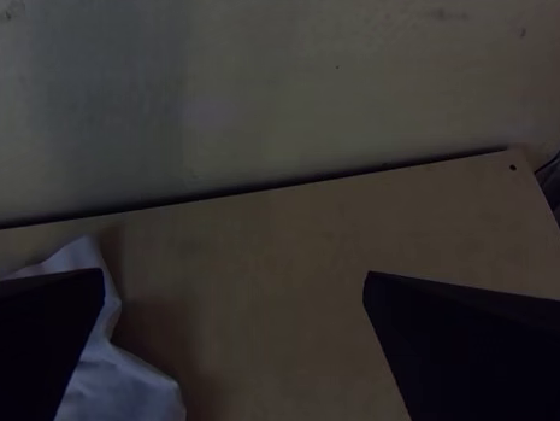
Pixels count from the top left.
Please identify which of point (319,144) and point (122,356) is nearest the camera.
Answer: point (122,356)
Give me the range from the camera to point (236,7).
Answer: 205 millimeters
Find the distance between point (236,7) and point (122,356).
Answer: 224 millimeters
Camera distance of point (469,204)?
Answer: 324 millimeters
